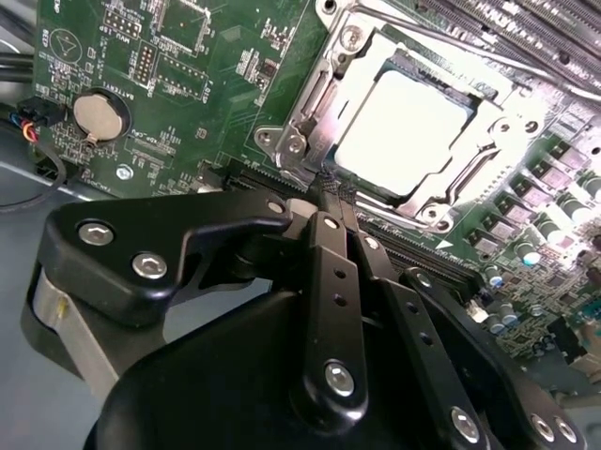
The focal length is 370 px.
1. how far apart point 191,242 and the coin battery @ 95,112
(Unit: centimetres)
Estimated: 10.1 centimetres.
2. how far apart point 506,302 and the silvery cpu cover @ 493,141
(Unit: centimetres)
Estimated: 10.3 centimetres.
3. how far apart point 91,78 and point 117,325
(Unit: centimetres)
Estimated: 12.3 centimetres.
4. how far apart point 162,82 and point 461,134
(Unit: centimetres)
Estimated: 12.1 centimetres.
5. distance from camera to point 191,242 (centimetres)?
The camera is 8.7 centimetres from point 191,242.
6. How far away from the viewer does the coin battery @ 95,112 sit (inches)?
About 6.0 inches.
